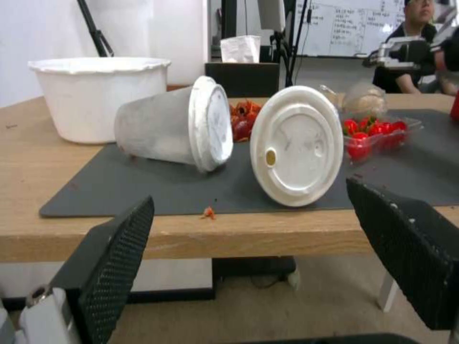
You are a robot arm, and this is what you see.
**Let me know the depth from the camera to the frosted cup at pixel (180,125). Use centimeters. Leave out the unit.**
26.3

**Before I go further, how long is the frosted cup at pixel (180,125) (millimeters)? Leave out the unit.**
153

